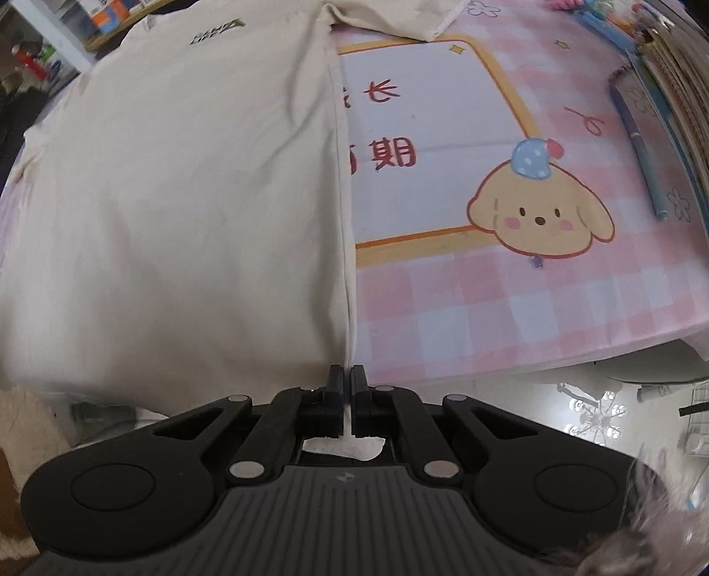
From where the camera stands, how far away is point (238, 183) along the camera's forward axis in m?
0.187

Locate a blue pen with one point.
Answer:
[643, 151]

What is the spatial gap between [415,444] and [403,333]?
4.18 inches

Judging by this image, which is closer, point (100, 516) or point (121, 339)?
point (100, 516)

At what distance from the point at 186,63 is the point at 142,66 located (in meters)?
0.089

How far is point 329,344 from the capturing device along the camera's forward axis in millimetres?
161

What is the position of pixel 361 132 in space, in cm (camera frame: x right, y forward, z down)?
(1.3, 20.4, -10.9)

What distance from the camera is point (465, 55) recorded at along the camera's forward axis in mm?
210

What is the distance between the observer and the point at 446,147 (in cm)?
19.1

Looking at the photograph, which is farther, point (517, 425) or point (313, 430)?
point (313, 430)

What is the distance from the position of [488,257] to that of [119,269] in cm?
23.7

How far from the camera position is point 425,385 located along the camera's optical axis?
0.519ft

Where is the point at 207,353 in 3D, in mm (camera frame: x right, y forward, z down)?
(-74, 169, 32)

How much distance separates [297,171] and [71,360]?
0.206 m

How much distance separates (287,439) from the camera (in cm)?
6.8

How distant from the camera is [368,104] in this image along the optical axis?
0.693 feet

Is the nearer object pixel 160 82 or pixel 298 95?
pixel 298 95

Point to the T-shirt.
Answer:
[177,200]

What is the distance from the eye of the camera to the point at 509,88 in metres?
0.195
